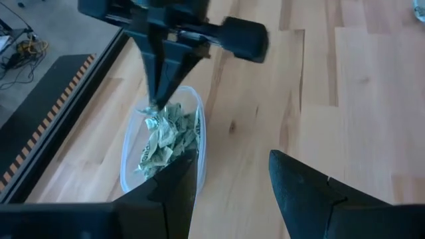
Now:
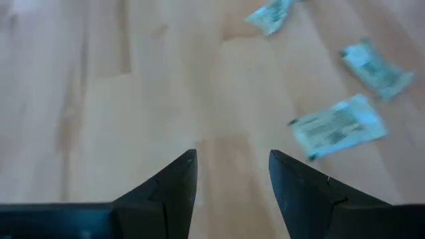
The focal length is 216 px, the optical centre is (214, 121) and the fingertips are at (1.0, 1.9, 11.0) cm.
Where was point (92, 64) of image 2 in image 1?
[306, 93]
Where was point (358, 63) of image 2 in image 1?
out of view
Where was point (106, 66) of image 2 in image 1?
[317, 97]
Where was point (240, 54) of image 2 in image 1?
out of view
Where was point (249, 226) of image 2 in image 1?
out of view
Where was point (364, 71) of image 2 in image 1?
out of view
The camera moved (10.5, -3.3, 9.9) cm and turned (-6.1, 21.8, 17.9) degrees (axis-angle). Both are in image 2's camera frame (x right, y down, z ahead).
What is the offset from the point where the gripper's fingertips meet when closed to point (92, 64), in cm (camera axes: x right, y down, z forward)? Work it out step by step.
Match in image 1: (306, 93)
Lens distortion: small
Corrected for the turn = (306, 93) rotated by (6.1, -21.8, -17.9) degrees = (205, 59)
Parallax in x = 205 - 92 = 113 px
Pixels from centre = 205 - 214 = -9 px
Depth = (focal length * move right - pixels from centre * move ahead) / parallax = (216 * 10.5 - (-9) * 9.9) / 113 = (2268 - (-89.1)) / 113 = 2357.1 / 113 = 20.9 cm
Right of the camera = (x - centre x) * depth / focal length = (92 - 214) * 20.9 / 216 = -11.8 cm
Down from the camera = (y - centre y) * depth / focal length = (64 - 121) * 20.9 / 216 = -5.5 cm
Offset = (right, down, depth) - fingertips = (-11.8, -5.5, 20.9) - (1.0, 1.9, 11.0) = (-12.8, -7.4, 9.9) cm
If I closed now, would that point be between the fingertips? no
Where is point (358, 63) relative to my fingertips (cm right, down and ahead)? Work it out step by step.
Match in image 1: out of view, so can't triangulate
Estimated depth ~ 17.6 cm
Right of the camera ~ 11.9 cm
Down from the camera ~ -4.8 cm
Offset = (right, down, depth) - fingertips = (11.9, -4.8, 17.6) - (1.0, 1.9, 11.0) = (10.9, -6.7, 6.6) cm
If I closed now, would that point be between the fingertips? no
